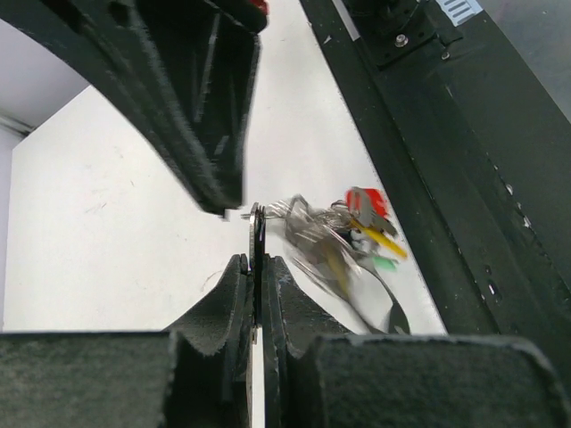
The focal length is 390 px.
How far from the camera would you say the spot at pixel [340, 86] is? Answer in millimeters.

468 millimetres.

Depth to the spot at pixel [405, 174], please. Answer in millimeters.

403 millimetres.

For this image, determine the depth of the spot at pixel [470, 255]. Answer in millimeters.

354 millimetres.

